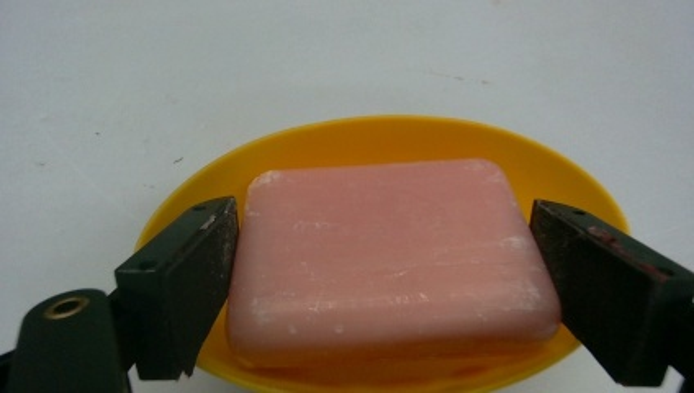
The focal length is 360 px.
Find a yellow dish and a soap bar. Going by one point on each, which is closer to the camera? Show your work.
Yellow dish: at (377, 140), depth ≈ 10.9 cm
Soap bar: at (388, 266), depth ≈ 7.2 cm
Depths: 7.2 < 10.9
Answer: soap bar
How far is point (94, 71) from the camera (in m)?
0.187
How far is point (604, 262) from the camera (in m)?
0.068
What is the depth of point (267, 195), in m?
0.081
